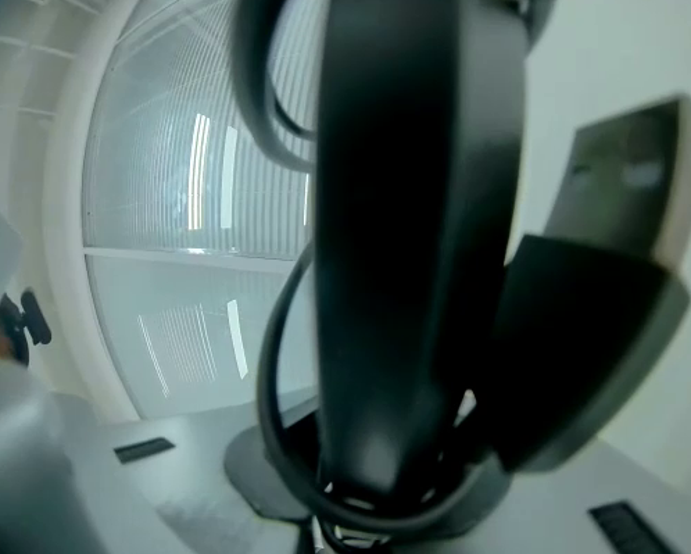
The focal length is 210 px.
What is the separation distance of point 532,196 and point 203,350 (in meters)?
0.906

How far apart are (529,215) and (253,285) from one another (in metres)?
0.577

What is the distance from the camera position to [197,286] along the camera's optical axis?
56.7 cm

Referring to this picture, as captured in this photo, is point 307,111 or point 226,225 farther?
point 226,225

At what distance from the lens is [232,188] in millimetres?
474

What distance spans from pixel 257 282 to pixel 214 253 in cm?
14.7

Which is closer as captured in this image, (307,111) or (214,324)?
(307,111)

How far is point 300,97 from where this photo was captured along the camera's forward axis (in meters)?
0.385

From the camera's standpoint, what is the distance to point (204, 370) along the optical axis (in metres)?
0.654

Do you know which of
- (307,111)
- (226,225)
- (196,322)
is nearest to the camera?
(307,111)

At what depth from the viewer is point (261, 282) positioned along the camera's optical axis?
0.517 m

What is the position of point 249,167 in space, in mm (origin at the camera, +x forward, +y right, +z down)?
(452, -234, -256)

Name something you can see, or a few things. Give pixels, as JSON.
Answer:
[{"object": "USB plug", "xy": [625, 178]}]

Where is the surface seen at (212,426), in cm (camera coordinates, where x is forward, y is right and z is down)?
(75.1, -60.3, 64.8)

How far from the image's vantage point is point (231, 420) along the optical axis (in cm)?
70.3

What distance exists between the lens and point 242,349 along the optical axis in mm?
591

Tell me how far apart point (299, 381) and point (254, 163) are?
1.910 ft

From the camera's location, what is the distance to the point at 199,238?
0.529 meters
